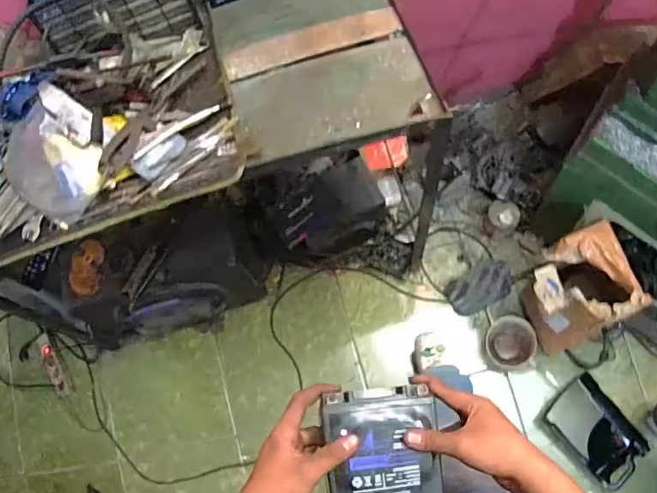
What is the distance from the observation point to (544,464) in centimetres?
43.7

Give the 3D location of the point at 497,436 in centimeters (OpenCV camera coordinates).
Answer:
(16.0, 18.2, 46.9)

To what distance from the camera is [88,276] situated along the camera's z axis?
127.3 centimetres

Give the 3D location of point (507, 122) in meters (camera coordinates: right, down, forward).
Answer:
(0.556, -0.392, 1.571)

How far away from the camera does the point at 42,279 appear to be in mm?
1371

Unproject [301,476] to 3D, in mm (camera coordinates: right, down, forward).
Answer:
(-28, 218, 472)

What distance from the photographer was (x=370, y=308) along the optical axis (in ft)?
5.074

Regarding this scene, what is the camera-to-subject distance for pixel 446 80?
59.98 inches

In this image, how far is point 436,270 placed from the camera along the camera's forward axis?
4.979 ft

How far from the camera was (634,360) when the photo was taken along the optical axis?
137.2cm

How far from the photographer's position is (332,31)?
95.2cm

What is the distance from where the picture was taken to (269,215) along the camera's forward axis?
5.338ft
